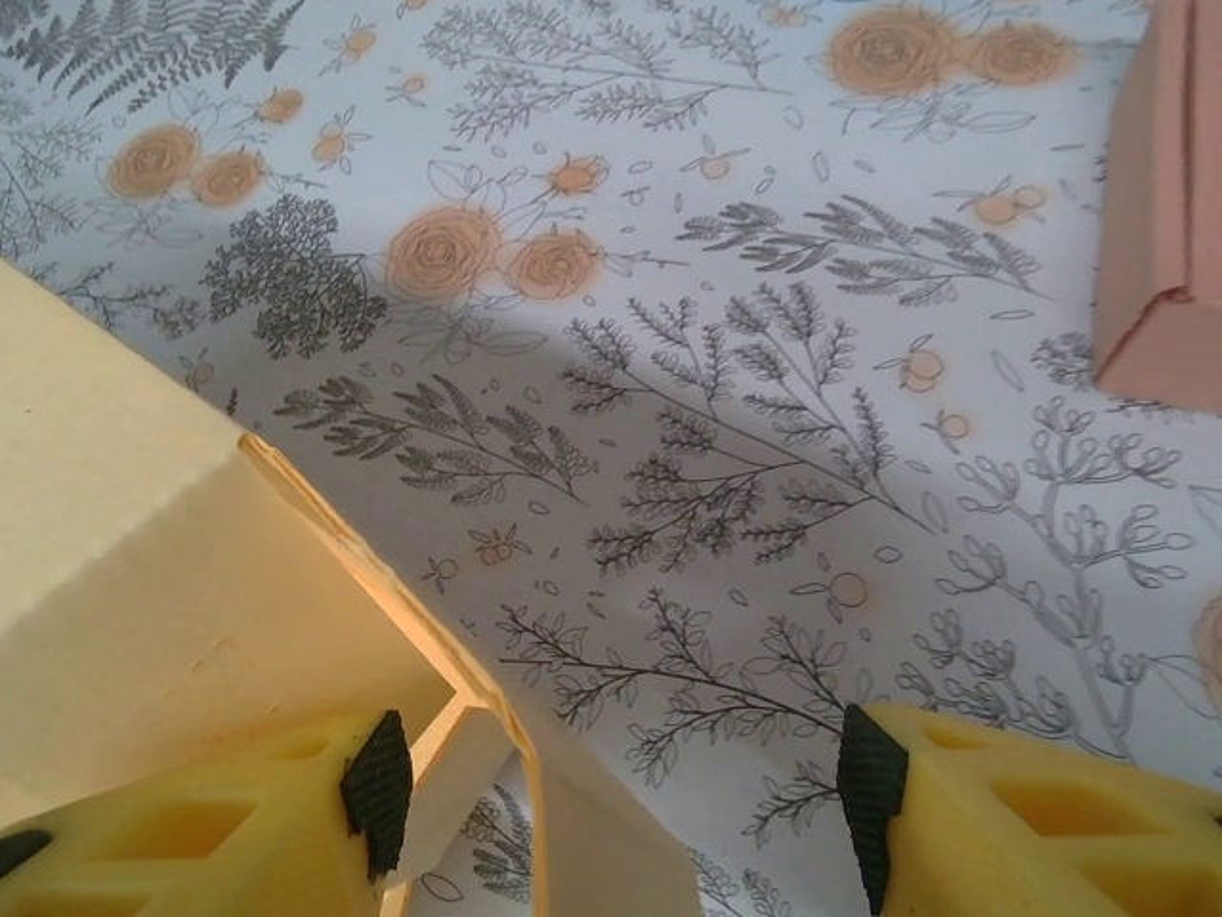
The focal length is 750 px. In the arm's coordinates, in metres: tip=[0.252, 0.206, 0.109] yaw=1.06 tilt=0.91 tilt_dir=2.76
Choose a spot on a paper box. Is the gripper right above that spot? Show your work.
Paper box: at (193, 610)
Spot straight below the gripper: (693, 779)
Offset right in the picture: about -0.044 m
Offset up in the picture: about 0.012 m
Picture right, in the arm's axes = (cos(yaw), sin(yaw)) = (cos(1.06), sin(1.06)) = (0.489, 0.872)
Picture up, in the arm's axes = (-sin(yaw), cos(yaw)) = (-0.872, 0.489)
Move = offset right * picture right + offset up * picture up = -0.044 * (0.489, 0.872) + 0.012 * (-0.872, 0.489) = (-0.032, -0.033) m
Target = tip + move = (0.252, 0.206) + (-0.032, -0.033) = (0.220, 0.173) m
Length of the move = sqrt((-0.032)^2 + (-0.033)^2) = 0.046 m
Lined up (within 0.02 m)? 0.046 >= 0.02, so no
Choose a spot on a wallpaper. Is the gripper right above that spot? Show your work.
Wallpaper: at (669, 316)
Spot straight below the gripper: (693, 779)
Offset right in the picture: about 0.002 m
Offset up in the picture: about 0.132 m
Picture right, in the arm's axes = (cos(yaw), sin(yaw)) = (cos(1.06), sin(1.06)) = (0.489, 0.872)
Picture up, in the arm's axes = (-sin(yaw), cos(yaw)) = (-0.872, 0.489)
Move = offset right * picture right + offset up * picture up = 0.002 * (0.489, 0.872) + 0.132 * (-0.872, 0.489) = (-0.114, 0.066) m
Target = tip + move = (0.252, 0.206) + (-0.114, 0.066) = (0.138, 0.272) m
Length of the move = sqrt((-0.114)^2 + 0.066^2) = 0.132 m
Lined up (within 0.02 m)? 0.132 >= 0.02, so no
